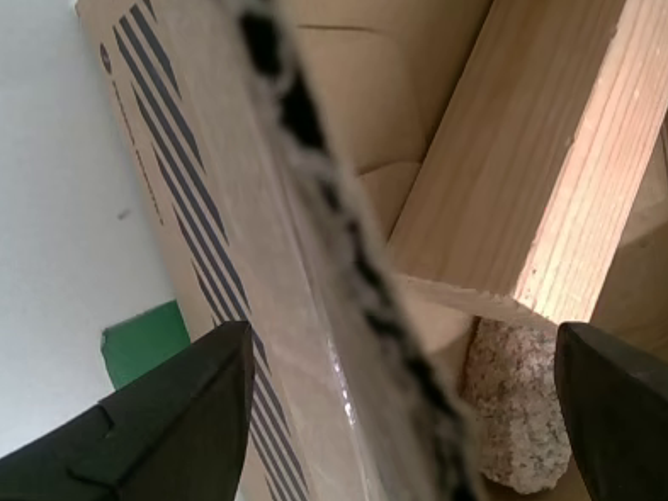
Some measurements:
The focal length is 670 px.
### Which is nearer to us in this shot, pixel (147, 63) or pixel (451, 141)?
pixel (147, 63)

### What is the direct line distance between pixel (451, 141) and pixel (614, 58)?
5.7 centimetres

### How far is pixel (614, 58) from where the picture was taken?
18.8 centimetres

### How far apart, point to point, are pixel (28, 208) and pixel (204, 432)?
12.9 centimetres

### depth from camera for pixel (2, 338)
18.5 centimetres

